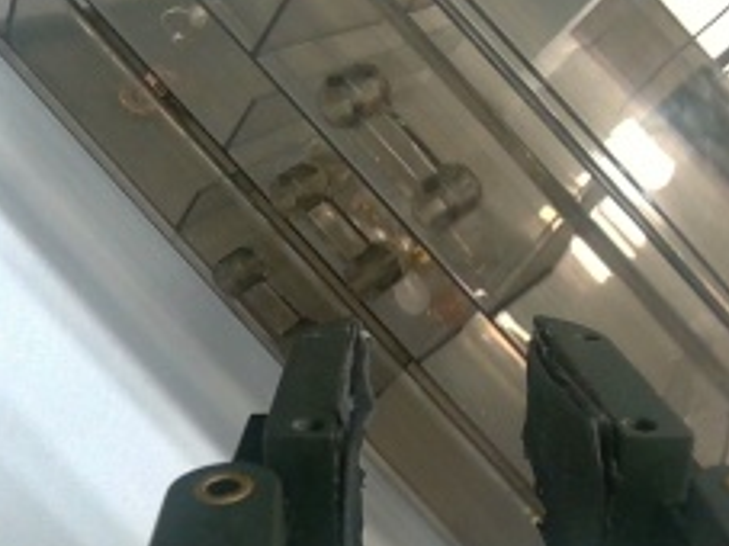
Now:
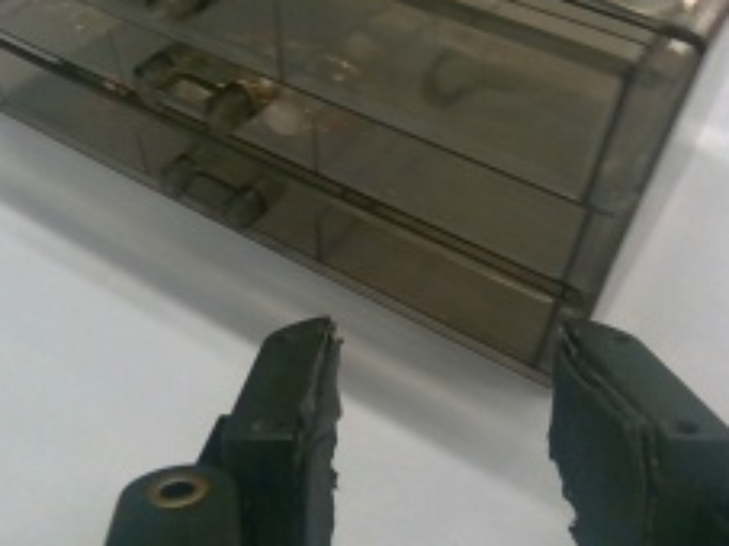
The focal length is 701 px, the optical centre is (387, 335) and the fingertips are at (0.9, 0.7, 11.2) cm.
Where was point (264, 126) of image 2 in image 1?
[393, 301]
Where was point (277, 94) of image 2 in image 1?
[414, 262]
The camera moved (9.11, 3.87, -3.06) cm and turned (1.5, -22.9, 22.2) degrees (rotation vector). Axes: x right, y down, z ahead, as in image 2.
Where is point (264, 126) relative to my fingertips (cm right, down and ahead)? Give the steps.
In image 1: (393, 301)
Lens distortion: small
Without the rotation = (393, 301) rotated by (-1.5, 22.9, -22.2) degrees = (671, 260)
Shift in x = 671 − 264 = 407 px
Pixels from centre = 671 − 387 = 284 px
Depth = (focal length × move right − pixels from centre × move ahead) ÷ shift = (701 × 9.11 − 284 × (-3.06)) ÷ 407 = (6386.11 − (-869.04)) ÷ 407 = 7255.15 ÷ 407 = 17.8 cm
Right of the camera = (x − centre x) × depth ÷ focal length = (264 − 387) × 17.8 ÷ 701 = -3.1 cm
Down from the camera = (y − centre y) × depth ÷ focal length = (126 − 335) × 17.8 ÷ 701 = -5.3 cm
Offset = (right, down, depth) − fingertips = (-3.1, -5.3, 17.8) − (0.9, 0.7, 11.2) = (-4.0, -6.0, 6.6) cm
Between the fingers? no
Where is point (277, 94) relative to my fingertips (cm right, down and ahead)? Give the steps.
In image 1: (414, 262)
Lens distortion: small
Without the rotation = (414, 262) rotated by (-1.5, 22.9, -22.2) degrees = (677, 212)
Shift in x = 677 − 277 = 400 px
Pixels from centre = 677 − 387 = 290 px
Depth = (focal length × move right − pixels from centre × move ahead) ÷ shift = (701 × 9.11 − 290 × (-3.06)) ÷ 400 = (6386.11 − (-887.4)) ÷ 400 = 7273.51 ÷ 400 = 18.2 cm
Right of the camera = (x − centre x) × depth ÷ focal length = (277 − 387) × 18.2 ÷ 701 = -2.9 cm
Down from the camera = (y − centre y) × depth ÷ focal length = (94 − 335) × 18.2 ÷ 701 = -6.3 cm
Offset = (right, down, depth) − fingertips = (-2.9, -6.3, 18.2) − (0.9, 0.7, 11.2) = (-3.8, -7.0, 7.0) cm
Between the fingers? no
